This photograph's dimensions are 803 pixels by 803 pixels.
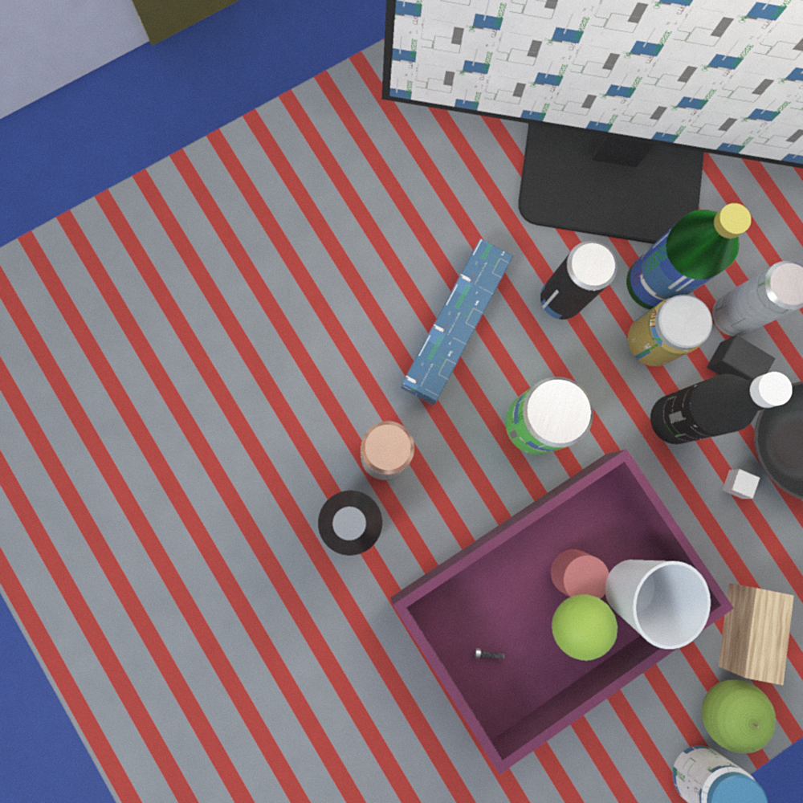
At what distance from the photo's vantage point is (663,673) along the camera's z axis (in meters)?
0.898

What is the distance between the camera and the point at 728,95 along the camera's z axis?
0.780 m

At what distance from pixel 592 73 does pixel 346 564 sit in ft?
1.890

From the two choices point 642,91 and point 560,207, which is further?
point 560,207

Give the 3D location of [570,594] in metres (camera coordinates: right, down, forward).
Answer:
(0.181, 0.207, 0.849)

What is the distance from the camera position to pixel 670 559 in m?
0.904

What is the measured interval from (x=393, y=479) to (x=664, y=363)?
343 mm

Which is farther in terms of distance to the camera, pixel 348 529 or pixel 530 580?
pixel 530 580

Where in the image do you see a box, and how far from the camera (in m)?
(456, 322), 0.907 m

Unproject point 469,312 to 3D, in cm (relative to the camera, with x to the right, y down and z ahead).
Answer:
(7.8, -10.2, 90.9)

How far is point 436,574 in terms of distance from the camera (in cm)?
83.7

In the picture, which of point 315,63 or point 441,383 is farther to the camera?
point 315,63

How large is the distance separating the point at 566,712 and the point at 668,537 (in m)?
0.216

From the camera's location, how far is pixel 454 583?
89.8cm

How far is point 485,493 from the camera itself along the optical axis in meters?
0.917

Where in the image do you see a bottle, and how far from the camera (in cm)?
(716, 406), 78.2 cm

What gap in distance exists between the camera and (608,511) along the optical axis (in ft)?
3.012

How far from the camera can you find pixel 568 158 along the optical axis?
38.17 inches

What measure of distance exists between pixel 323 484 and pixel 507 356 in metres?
0.264
